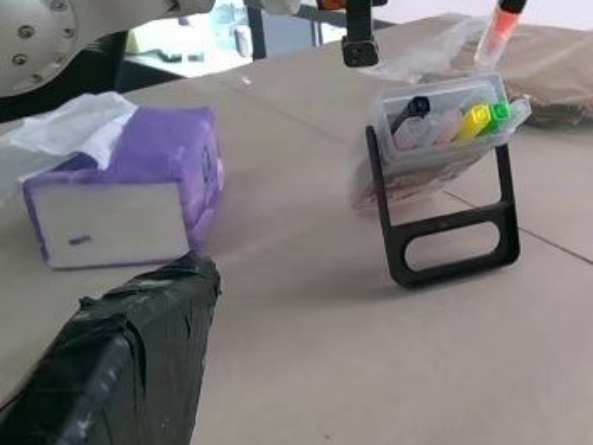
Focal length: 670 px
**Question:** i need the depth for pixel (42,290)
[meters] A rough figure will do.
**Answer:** 0.39 m.

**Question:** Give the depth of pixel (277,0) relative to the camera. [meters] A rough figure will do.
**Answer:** 0.25 m.

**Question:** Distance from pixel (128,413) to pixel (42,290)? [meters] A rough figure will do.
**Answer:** 0.35 m.

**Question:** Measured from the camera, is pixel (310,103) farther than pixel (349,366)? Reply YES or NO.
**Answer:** YES.

